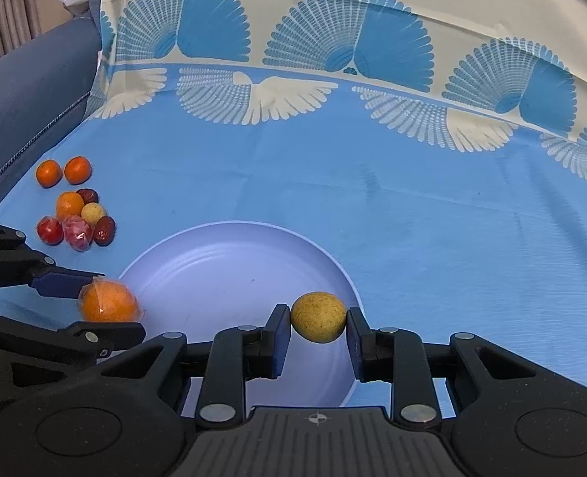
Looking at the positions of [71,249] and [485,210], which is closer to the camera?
[71,249]

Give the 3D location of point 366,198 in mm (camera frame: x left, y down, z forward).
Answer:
(-78, -43, 356)

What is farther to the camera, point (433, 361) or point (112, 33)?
point (112, 33)

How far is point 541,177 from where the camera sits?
384mm

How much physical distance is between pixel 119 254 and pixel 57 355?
0.21 meters

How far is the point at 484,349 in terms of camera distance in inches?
3.09

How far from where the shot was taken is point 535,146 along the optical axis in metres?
0.44

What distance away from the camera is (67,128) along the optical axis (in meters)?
0.47

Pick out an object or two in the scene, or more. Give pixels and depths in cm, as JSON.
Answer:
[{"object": "small yellow speckled ball-shaped fruit", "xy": [319, 316], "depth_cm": 13.7}]

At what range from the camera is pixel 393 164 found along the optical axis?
0.39 meters

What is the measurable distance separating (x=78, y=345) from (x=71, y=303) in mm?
169

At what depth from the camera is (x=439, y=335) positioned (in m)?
0.25

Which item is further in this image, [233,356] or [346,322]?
[346,322]

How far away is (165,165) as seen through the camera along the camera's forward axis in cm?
40.2

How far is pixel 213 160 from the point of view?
0.40 meters

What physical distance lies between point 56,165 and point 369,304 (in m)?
0.43

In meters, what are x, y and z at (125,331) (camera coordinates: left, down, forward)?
(0.096, 0.053, 0.173)

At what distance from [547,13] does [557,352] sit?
538 millimetres
